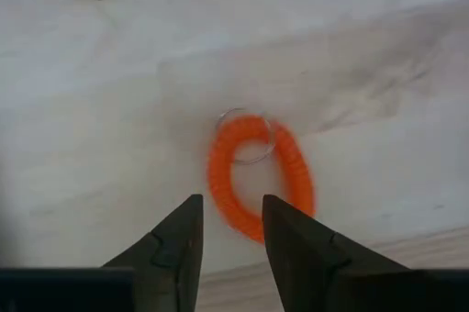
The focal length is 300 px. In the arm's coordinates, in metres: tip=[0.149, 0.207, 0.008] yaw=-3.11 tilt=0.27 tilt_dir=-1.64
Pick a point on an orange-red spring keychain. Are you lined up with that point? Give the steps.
Orange-red spring keychain: at (261, 178)
Going straight down, the gripper lands at: (229, 196)
Offset right in the image ≈ 0.015 m
Offset up in the image ≈ 0.008 m
Image right, in the arm's axes = (cos(yaw), sin(yaw)) = (cos(-3.11), sin(-3.11)) = (-1.000, -0.032)
Image up, in the arm's axes = (-sin(yaw), cos(yaw)) = (0.032, -1.000)
Move = offset right × image right + offset up × image up = 0.015 × (-1.000, -0.032) + 0.008 × (0.032, -1.000) = (-0.015, -0.008) m
New position = tip + move = (0.149, 0.207) + (-0.015, -0.008) = (0.134, 0.199) m
Distance to move = √((-0.015)² + (-0.008)²) = 0.017 m
Lined up (within 0.02 m)? 0.017 < 0.02, so yes
